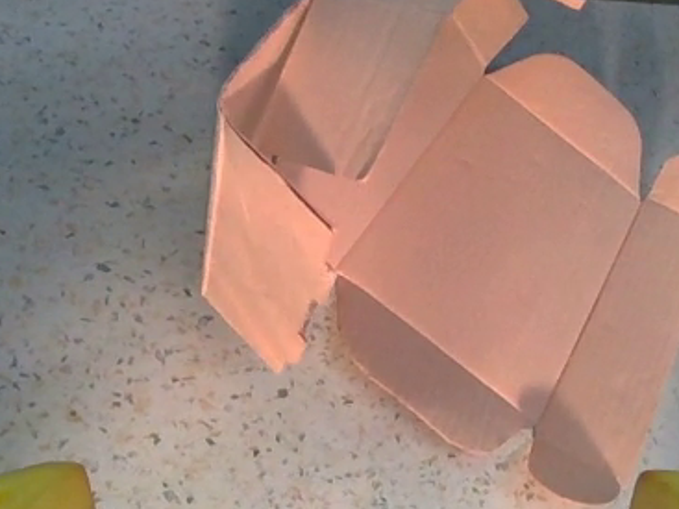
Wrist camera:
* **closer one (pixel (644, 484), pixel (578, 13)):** pixel (644, 484)
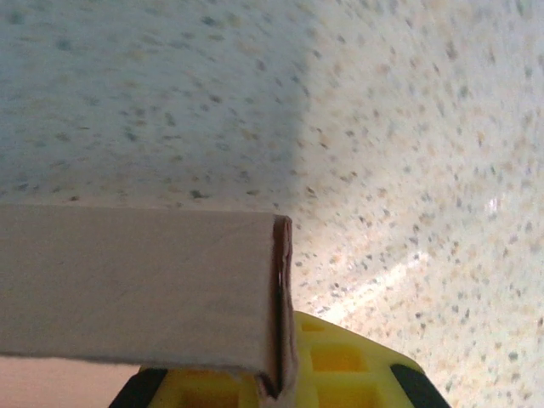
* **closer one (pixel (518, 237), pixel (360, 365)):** pixel (360, 365)
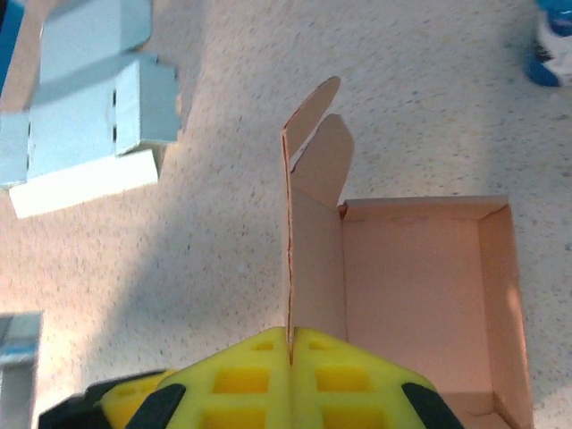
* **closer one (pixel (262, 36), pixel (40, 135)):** pixel (262, 36)
